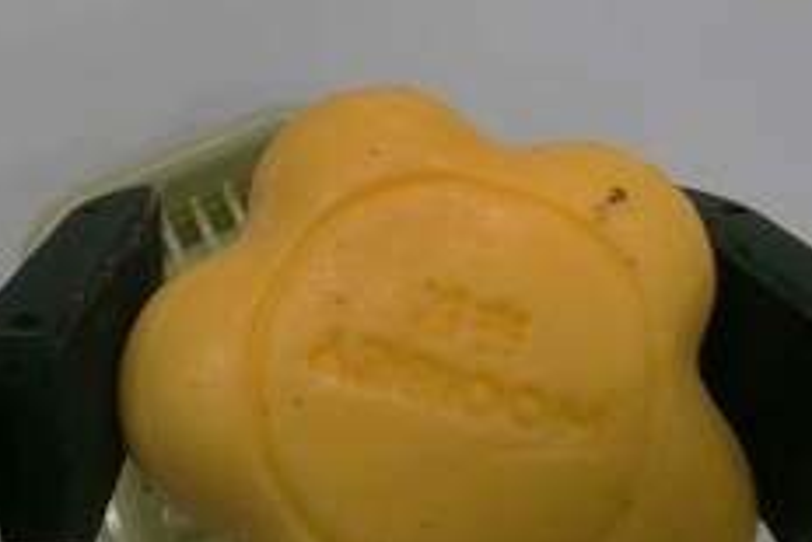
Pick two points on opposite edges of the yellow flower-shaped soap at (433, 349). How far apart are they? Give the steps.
Actual span ≈ 5.6 cm
Edge pixels: (127, 349), (698, 349)
Apparent span = 698 − 127 = 571 px
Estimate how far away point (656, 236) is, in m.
0.074
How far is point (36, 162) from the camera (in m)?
0.215
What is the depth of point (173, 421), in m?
0.069
